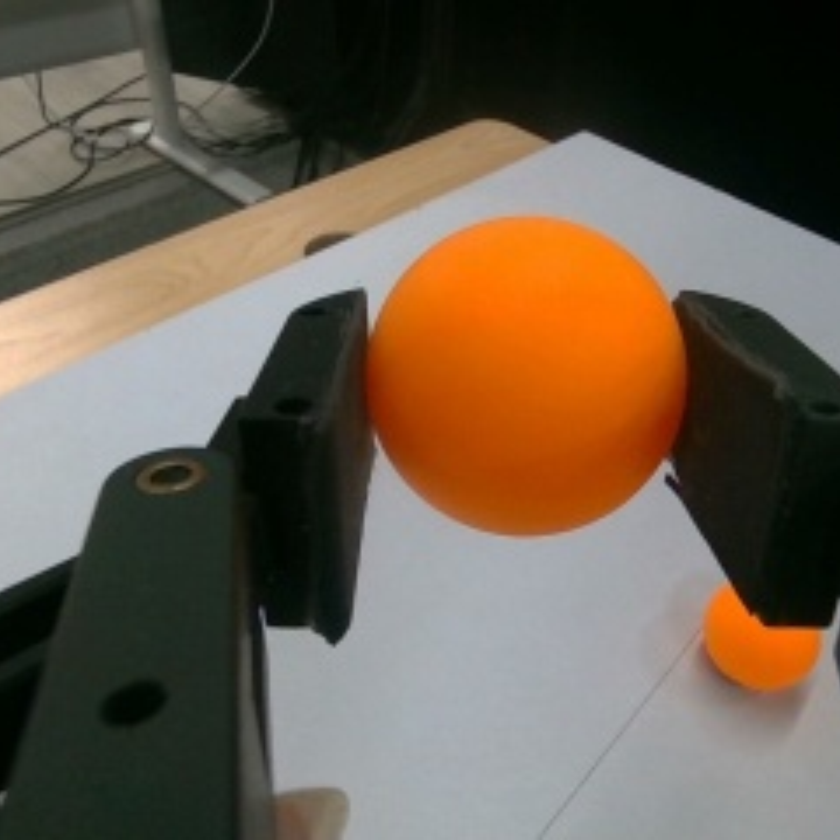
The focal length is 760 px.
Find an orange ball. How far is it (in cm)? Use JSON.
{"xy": [526, 341], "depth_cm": 9.5}
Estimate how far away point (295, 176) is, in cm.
192.5
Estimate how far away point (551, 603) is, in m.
0.299
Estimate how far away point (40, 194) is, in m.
1.774
